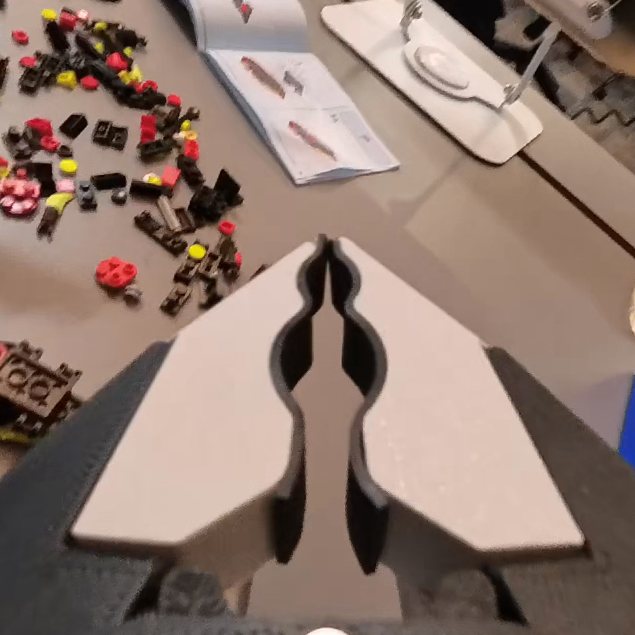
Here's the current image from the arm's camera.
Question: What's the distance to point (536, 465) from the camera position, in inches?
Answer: about 2.9 in

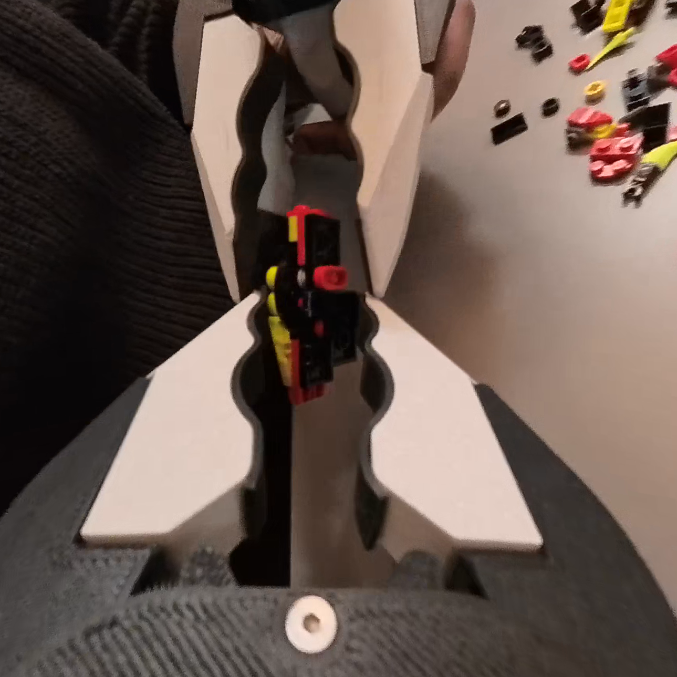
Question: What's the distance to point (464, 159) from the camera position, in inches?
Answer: about 9.1 in

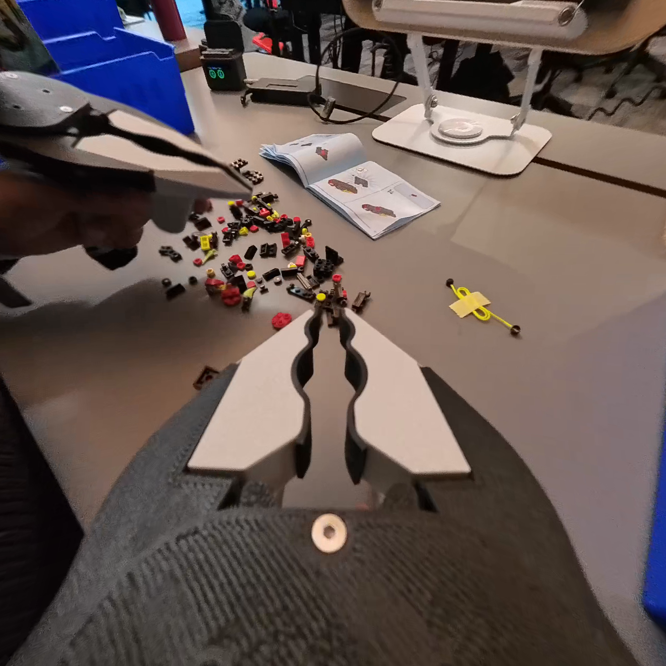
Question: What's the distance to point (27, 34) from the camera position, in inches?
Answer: about 14.2 in

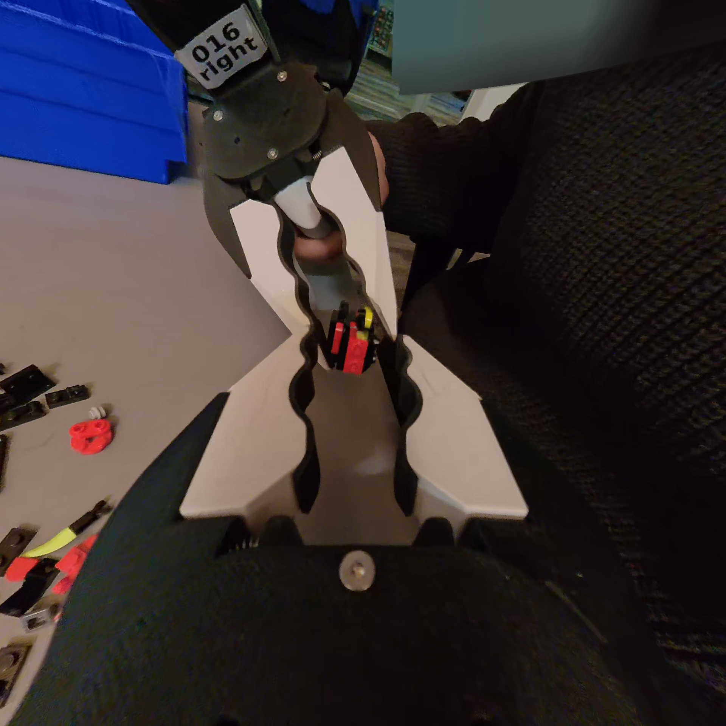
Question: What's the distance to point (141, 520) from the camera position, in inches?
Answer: about 2.4 in

